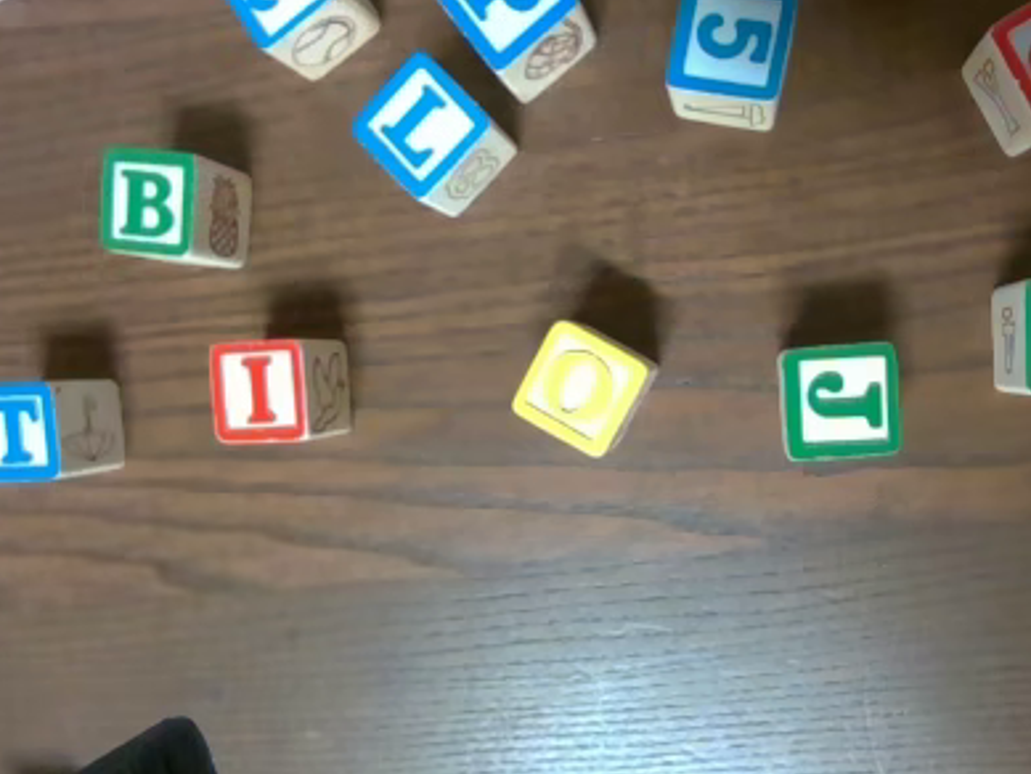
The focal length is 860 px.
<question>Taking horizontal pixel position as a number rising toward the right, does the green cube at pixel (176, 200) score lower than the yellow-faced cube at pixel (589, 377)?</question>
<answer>yes</answer>
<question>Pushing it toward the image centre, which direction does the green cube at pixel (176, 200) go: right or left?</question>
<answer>right</answer>
